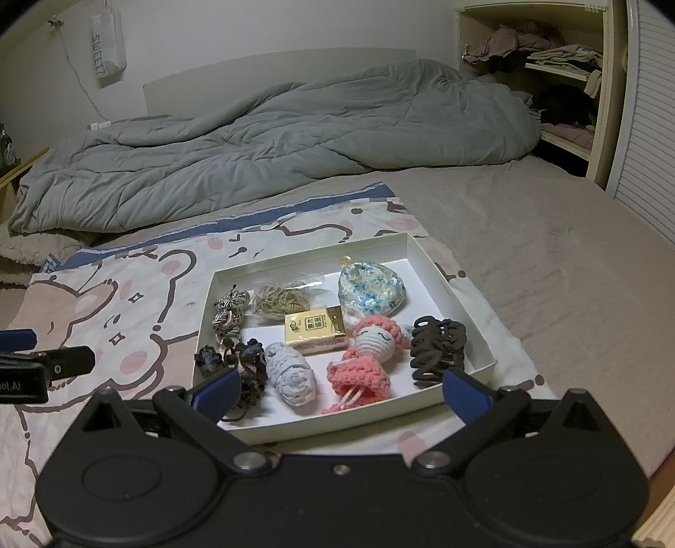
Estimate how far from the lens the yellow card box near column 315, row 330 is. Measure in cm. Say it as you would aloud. thirty-eight centimetres
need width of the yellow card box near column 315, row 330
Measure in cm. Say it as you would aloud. seven centimetres
